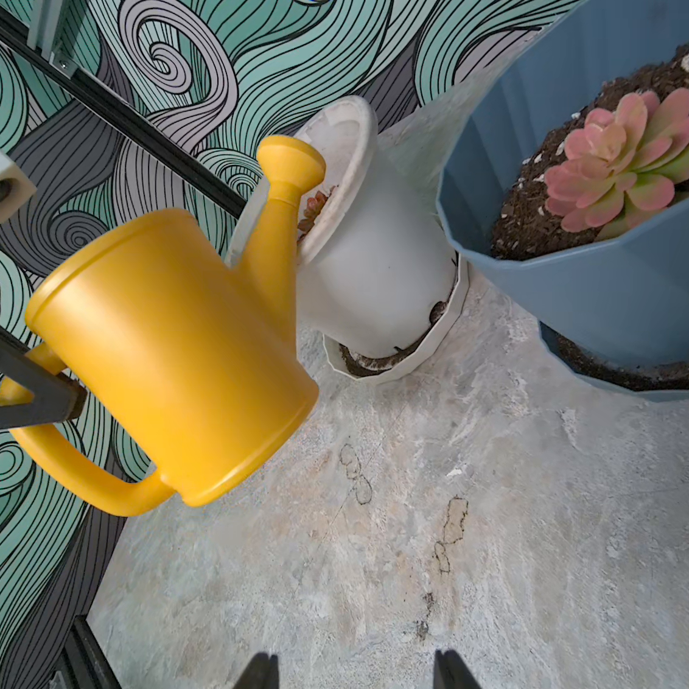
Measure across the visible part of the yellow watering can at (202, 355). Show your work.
Actual span ≈ 12.2 cm
Edge pixels: (125, 224), (264, 460)
Span in the image = √((264 − 125)² + (460 − 224)²) = 274 px
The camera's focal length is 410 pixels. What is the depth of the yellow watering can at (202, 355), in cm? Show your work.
Distance from the camera = focal length × actual span / span in the image = 410 × 12.2 / 274 = 18.3 cm
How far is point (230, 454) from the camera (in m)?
0.195
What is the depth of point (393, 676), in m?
0.266
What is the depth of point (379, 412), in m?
0.340
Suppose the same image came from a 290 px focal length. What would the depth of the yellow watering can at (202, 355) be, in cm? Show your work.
Distance from the camera = focal length × actual span / span in the image = 290 × 12.2 / 274 = 12.9 cm
